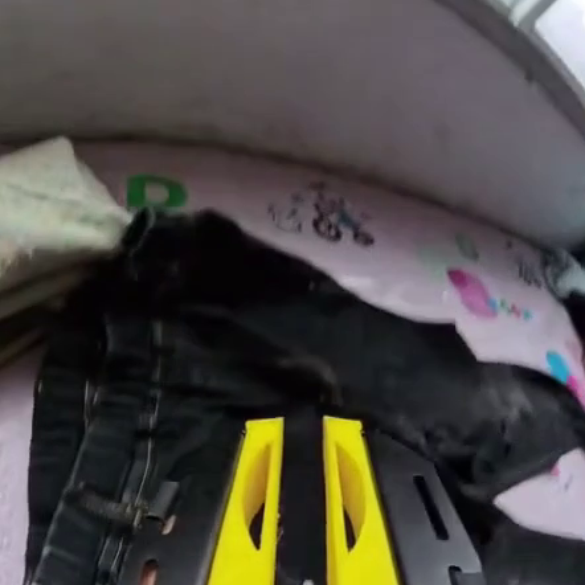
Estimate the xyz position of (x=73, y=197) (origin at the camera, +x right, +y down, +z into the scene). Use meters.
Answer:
(-0.233, -0.119, 0.375)

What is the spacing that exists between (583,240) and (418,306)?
4.365ft

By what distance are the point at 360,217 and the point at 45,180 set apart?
0.665 metres

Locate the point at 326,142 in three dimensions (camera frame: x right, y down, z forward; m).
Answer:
(0.079, -0.368, 0.900)

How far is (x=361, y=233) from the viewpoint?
2.772 ft

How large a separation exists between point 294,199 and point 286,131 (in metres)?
0.173

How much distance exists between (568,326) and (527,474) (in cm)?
79.0

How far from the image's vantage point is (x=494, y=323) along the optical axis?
0.873 m

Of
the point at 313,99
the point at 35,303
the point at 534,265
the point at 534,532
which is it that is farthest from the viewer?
the point at 534,265

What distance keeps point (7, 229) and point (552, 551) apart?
0.980 meters

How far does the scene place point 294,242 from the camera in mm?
722

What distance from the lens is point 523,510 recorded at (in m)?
0.542

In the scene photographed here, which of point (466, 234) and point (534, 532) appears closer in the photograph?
point (534, 532)

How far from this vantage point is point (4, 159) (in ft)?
1.342

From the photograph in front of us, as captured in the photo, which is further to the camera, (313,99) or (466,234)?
(466,234)

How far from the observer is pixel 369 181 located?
1035mm

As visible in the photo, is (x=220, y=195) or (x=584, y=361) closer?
(x=220, y=195)

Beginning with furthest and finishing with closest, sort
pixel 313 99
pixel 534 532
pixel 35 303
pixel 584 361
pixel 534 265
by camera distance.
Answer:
pixel 534 265 > pixel 584 361 > pixel 313 99 > pixel 534 532 > pixel 35 303

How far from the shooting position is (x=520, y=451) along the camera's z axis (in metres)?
0.620

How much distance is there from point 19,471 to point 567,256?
5.948ft

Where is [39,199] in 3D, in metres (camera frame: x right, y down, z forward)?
(-0.265, -0.121, 0.355)

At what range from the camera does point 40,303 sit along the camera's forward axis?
0.361m

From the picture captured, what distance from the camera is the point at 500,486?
0.545 meters
